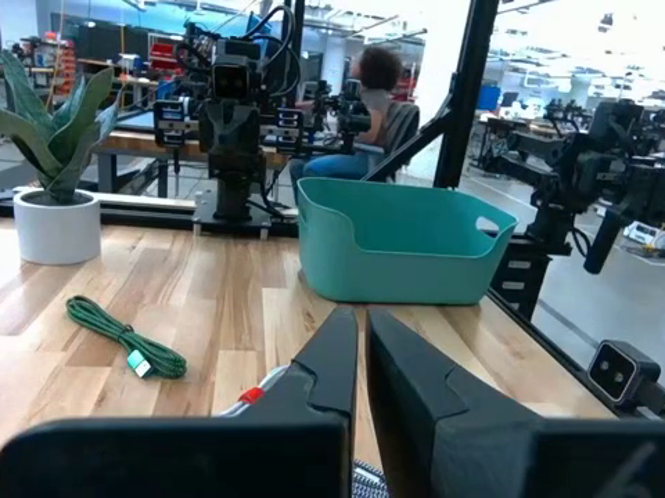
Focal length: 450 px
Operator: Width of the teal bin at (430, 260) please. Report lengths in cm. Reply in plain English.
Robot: That'd be about 25.7 cm.
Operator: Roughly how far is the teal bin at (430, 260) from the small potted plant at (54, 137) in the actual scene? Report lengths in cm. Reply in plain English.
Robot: About 46.2 cm.
